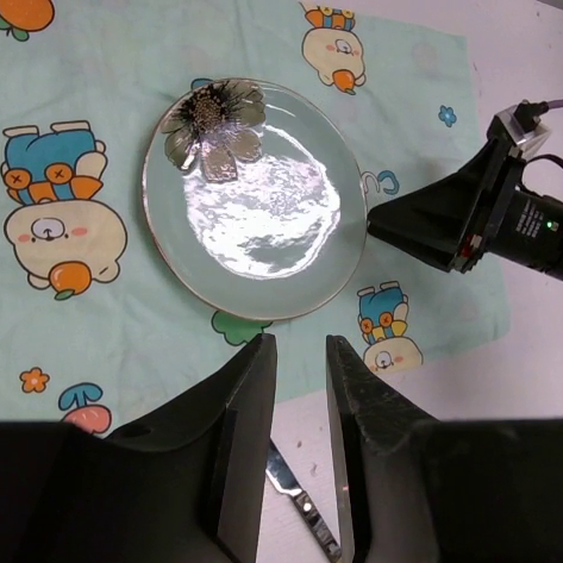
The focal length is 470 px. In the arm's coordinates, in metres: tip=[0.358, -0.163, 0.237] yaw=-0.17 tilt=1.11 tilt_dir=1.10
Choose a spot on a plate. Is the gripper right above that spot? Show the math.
Plate: pixel (256, 201)
Where the gripper would land: (153, 351)
Offset right in the image ≈ 0.076 m
Offset up in the image ≈ 0.124 m
Image right, in the arm's axes = (cos(yaw), sin(yaw)) = (cos(-0.17), sin(-0.17)) = (0.986, -0.169)
Image up, in the arm's axes = (-sin(yaw), cos(yaw)) = (0.169, 0.986)
Move = offset right × image right + offset up × image up = 0.076 × (0.986, -0.169) + 0.124 × (0.169, 0.986) = (0.096, 0.109) m
Goal = tip + move = (0.358, -0.163) + (0.096, 0.109) = (0.454, -0.054) m
Length of the move = √(0.096² + 0.109²) = 0.145 m
Lined up (within 0.02 m)? 0.145 ≥ 0.02, so no
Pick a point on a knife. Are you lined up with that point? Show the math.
Knife: pixel (280, 475)
Where the gripper would land: (153, 351)
Offset right in the image ≈ 0.108 m
Offset up in the image ≈ -0.101 m
Image right, in the arm's axes = (cos(yaw), sin(yaw)) = (cos(-0.17), sin(-0.17)) = (0.986, -0.169)
Image up, in the arm's axes = (-sin(yaw), cos(yaw)) = (0.169, 0.986)
Move = offset right × image right + offset up × image up = 0.108 × (0.986, -0.169) + (-0.101) × (0.169, 0.986) = (0.089, -0.118) m
Goal = tip + move = (0.358, -0.163) + (0.089, -0.118) = (0.447, -0.281) m
Length of the move = √(0.089² + (-0.118)²) = 0.148 m
Lined up (within 0.02 m)? 0.148 ≥ 0.02, so no
